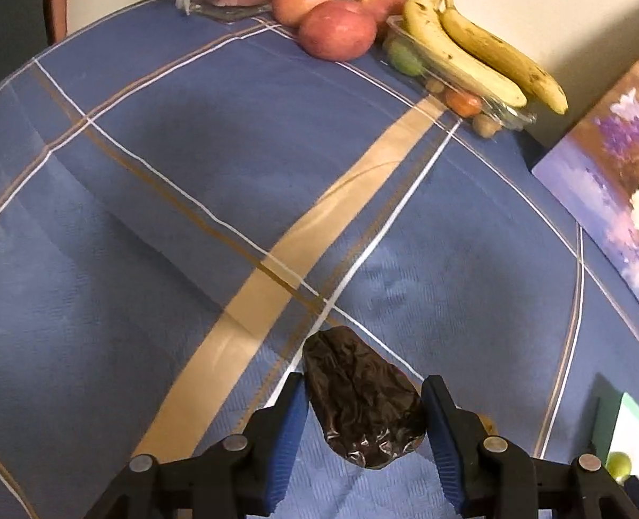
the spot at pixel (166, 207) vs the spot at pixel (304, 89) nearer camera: The spot at pixel (166, 207)
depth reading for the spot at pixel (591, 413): 19.5 cm
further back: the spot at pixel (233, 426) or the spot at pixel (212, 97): The spot at pixel (212, 97)
